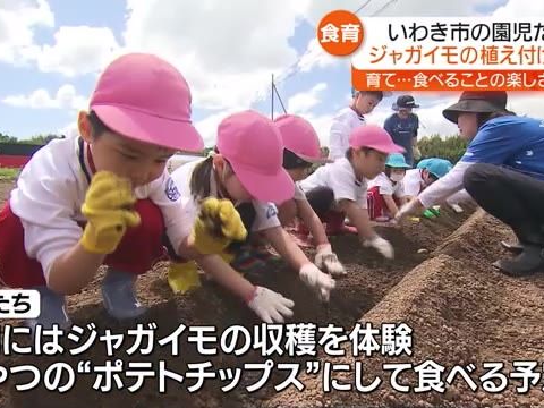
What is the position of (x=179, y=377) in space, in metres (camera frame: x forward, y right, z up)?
(1.52, -0.26, -0.48)

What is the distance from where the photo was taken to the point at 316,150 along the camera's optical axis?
8.09 feet

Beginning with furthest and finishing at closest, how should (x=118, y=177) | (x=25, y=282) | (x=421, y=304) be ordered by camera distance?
(x=421, y=304) → (x=25, y=282) → (x=118, y=177)

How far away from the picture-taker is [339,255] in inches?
118

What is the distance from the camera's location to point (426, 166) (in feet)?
17.9

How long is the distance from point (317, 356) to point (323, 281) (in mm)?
254

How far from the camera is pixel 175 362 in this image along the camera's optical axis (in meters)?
1.60

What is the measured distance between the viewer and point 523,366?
5.52 feet

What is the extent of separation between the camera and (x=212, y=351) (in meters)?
1.70

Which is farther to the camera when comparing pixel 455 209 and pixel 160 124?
pixel 455 209

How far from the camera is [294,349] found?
1.72 meters

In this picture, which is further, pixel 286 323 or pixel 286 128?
pixel 286 128

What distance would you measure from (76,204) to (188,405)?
62 centimetres

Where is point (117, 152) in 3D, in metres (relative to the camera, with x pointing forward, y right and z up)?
(1.27, -0.36, 0.12)

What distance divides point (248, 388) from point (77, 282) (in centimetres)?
57

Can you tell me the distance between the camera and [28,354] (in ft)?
4.95

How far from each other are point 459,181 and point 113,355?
2.03 meters

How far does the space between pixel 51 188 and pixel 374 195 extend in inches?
124

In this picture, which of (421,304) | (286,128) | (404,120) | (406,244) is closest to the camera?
(421,304)

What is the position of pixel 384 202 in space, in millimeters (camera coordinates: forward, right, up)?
(4363, 886, 13)

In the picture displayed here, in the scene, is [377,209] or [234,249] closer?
[234,249]

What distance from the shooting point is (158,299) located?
6.42 ft

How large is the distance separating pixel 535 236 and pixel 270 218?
1.41 meters
